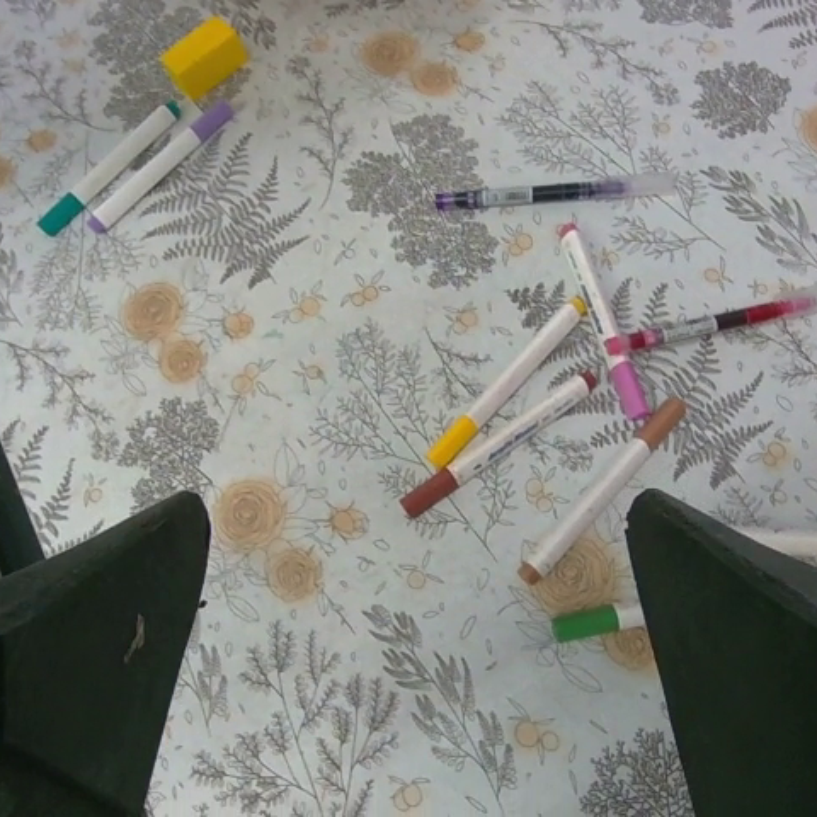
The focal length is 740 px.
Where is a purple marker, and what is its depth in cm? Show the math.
Pixel: (109, 211)
Opposite edges: (90, 228), (227, 106)
Apparent span = √((227 - 90)² + (228 - 106)²) = 183 px
Physical span ≈ 12.3 cm
Distance from the camera = focal length · physical span / apparent span = 740 · 12.3 / 183 = 49.7 cm
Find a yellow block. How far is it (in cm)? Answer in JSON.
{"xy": [205, 55], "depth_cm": 48.7}
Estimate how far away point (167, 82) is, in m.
0.517
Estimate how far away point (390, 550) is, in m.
0.382
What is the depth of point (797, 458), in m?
0.374
